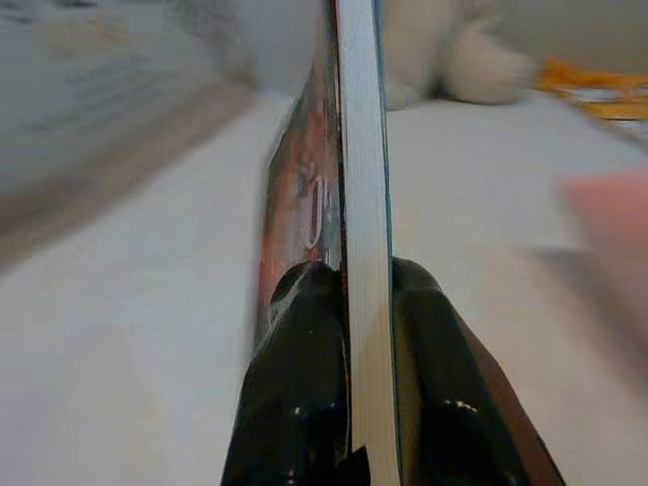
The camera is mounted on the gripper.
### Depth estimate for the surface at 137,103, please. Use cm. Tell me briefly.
The surface at 137,103 sits about 71 cm away.

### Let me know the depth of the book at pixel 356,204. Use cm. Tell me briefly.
That's 9 cm.

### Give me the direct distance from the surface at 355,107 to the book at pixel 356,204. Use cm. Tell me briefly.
That's roughly 2 cm.

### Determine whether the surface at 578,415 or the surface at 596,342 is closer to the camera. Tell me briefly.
The surface at 578,415 is closest.

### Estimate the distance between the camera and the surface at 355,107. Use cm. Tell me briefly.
It's 9 cm away.

